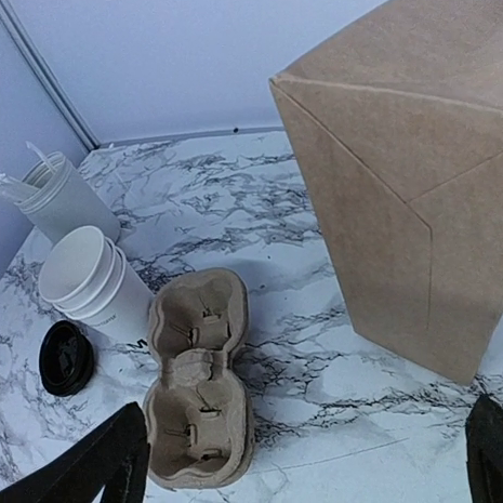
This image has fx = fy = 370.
1. How far in the gripper's pointing direction does the black lid lie beyond the fingertips?
About 9.0in.
2. Need depth of the brown paper bag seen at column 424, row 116 from the camera.
About 4.8in.
3. The black lid sits on which side of the fingers, left or right?
Left.
4. Is the brown paper bag right of the gripper or left of it?
Right.
